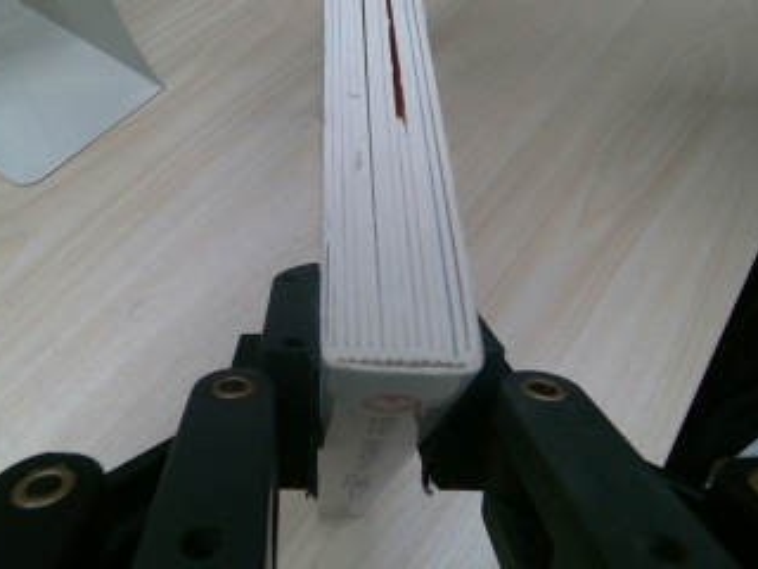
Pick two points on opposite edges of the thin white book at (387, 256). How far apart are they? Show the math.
True size ~ 1.9 cm
Opposite edges: (326, 256), (466, 258)
Size in the image = sqrt((466 - 326)**2 + (258 - 256)**2) = 140 px
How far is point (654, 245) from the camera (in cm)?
22.2
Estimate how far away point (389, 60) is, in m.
0.09
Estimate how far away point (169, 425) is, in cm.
17.5
